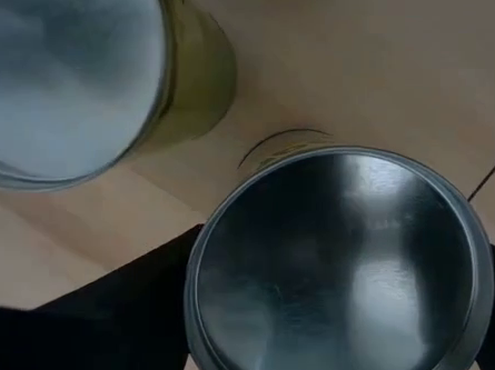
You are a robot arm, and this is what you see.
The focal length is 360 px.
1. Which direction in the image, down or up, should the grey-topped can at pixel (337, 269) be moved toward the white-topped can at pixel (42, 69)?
up
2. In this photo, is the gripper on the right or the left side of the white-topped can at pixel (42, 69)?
right
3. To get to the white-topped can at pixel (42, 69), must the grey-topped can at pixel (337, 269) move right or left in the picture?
left
